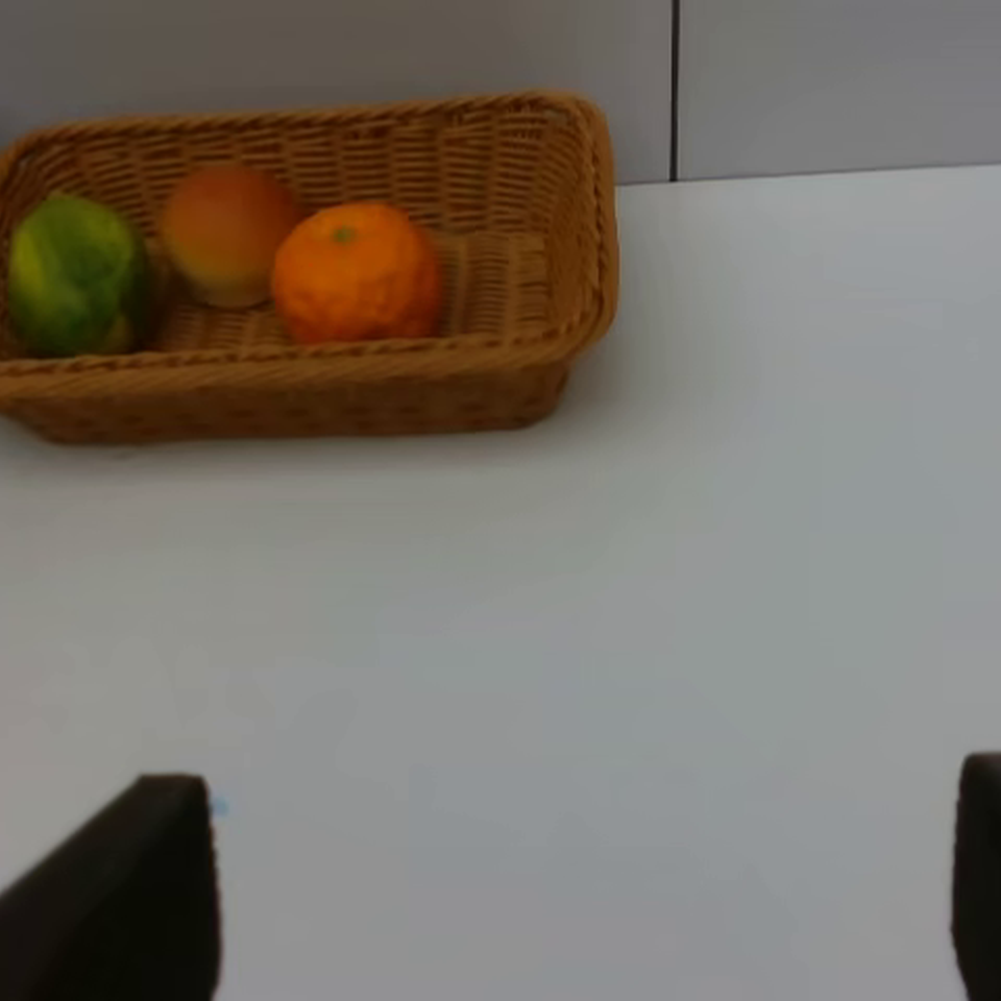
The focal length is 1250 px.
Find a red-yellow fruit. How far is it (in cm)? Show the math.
Position in the image: (224, 232)
Edge pixels: (197, 297), (249, 169)
Apparent size = √((249 − 197)² + (297 − 169)²) = 138 px
Real size ≈ 6.6 cm
Depth = focal length × real size / apparent size = 1250 × 6.6 / 138 = 59.8 cm
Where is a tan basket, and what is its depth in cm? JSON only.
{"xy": [290, 397], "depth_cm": 52.3}
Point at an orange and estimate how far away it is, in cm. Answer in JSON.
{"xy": [357, 274], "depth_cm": 53.5}
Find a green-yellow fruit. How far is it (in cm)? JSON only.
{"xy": [80, 274], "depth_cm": 54.0}
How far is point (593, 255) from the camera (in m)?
0.52
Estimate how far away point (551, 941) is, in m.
0.39
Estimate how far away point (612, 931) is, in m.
0.39
